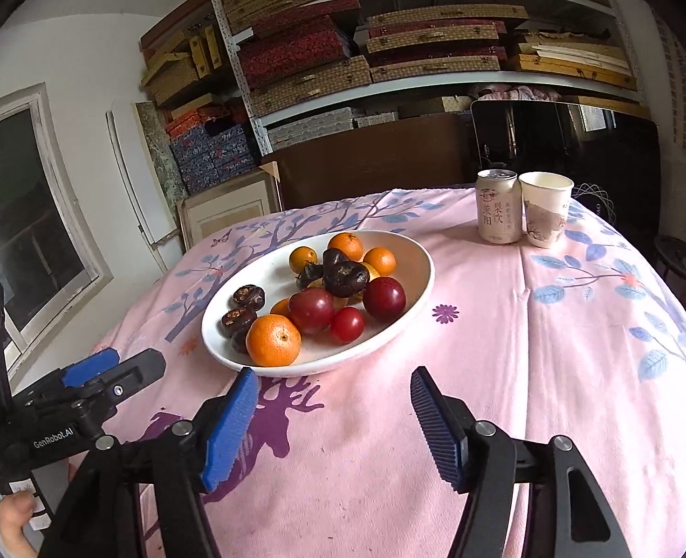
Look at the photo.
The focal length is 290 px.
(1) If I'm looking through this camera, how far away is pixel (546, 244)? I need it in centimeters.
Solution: Pixel (546, 244) sits 29.4 centimeters from the camera.
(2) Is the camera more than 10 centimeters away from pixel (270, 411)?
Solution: Yep
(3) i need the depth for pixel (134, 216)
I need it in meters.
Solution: From the viewpoint of this photo, pixel (134, 216) is 1.175 meters away.
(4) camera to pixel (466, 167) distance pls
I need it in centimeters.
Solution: The distance from the camera to pixel (466, 167) is 100.5 centimeters.
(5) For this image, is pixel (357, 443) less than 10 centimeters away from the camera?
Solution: Nope
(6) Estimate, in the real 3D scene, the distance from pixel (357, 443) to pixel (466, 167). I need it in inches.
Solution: The direct distance between pixel (357, 443) and pixel (466, 167) works out to 43.7 inches.
